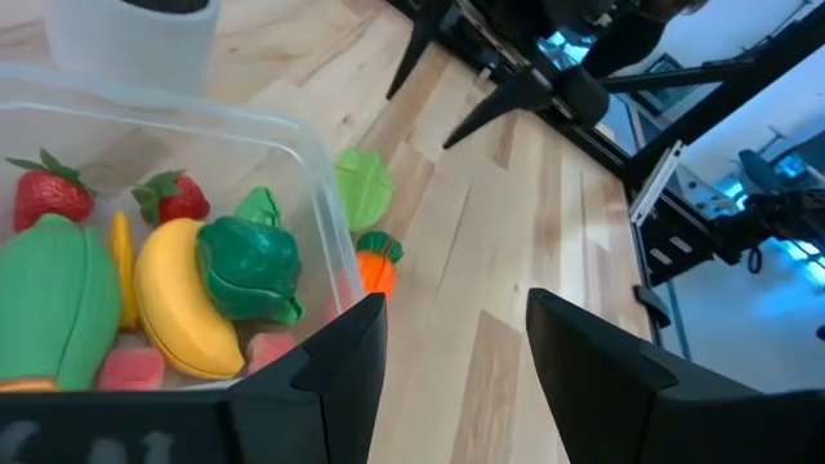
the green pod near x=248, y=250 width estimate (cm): 4.8
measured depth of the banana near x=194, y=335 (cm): 19.7
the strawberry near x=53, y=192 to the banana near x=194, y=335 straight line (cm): 9.9
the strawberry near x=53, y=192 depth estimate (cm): 20.1
